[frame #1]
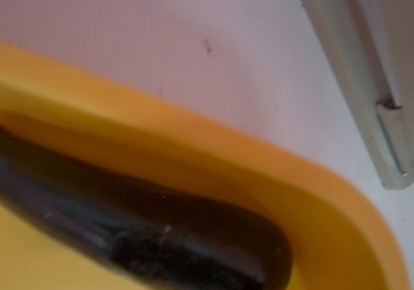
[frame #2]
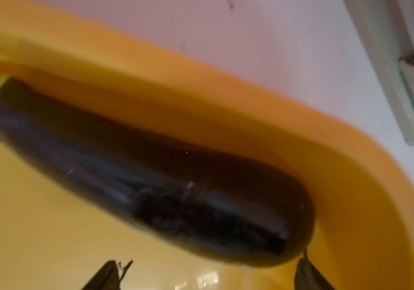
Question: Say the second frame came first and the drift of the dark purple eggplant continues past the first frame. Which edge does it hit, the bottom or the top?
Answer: the bottom

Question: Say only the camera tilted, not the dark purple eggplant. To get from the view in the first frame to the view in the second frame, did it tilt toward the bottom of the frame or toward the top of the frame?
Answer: toward the bottom of the frame

